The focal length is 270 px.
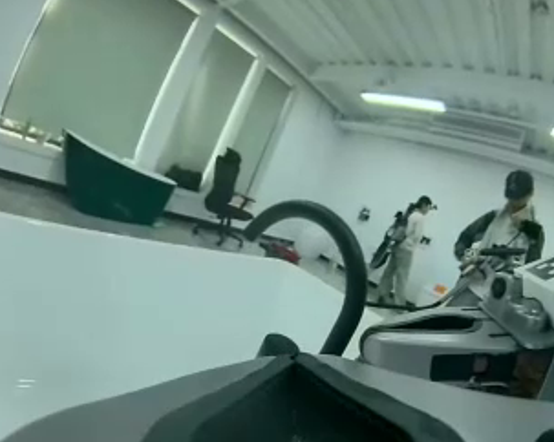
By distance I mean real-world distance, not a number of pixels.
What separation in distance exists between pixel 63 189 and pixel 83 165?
2.562ft

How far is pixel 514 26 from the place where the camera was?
5.287ft

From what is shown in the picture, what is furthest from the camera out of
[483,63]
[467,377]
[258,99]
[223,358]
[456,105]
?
[258,99]

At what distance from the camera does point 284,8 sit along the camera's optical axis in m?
2.923

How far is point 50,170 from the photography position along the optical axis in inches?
102.38

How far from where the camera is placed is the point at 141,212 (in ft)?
9.622

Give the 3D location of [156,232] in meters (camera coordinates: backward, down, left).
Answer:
(-2.971, 0.137, 1.354)

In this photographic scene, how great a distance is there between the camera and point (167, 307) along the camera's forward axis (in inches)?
35.93

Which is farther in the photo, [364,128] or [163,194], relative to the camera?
[364,128]

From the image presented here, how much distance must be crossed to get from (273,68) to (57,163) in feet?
10.746

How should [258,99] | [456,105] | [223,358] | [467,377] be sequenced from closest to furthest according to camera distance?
[467,377], [223,358], [456,105], [258,99]

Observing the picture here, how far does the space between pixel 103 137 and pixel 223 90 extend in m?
1.773

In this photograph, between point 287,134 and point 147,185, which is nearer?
point 147,185

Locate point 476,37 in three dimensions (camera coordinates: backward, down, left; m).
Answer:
(-2.009, -1.773, -1.923)

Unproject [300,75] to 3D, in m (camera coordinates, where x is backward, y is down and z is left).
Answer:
(-4.307, -2.448, -0.394)

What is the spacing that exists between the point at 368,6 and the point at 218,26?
2035mm

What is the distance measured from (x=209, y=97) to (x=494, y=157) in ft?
13.669

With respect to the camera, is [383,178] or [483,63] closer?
[483,63]

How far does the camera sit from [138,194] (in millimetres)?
2788

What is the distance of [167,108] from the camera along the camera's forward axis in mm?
3318

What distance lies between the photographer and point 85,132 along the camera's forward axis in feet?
9.298

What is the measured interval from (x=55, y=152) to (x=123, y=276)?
2847 millimetres

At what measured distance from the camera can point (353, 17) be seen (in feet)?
8.591
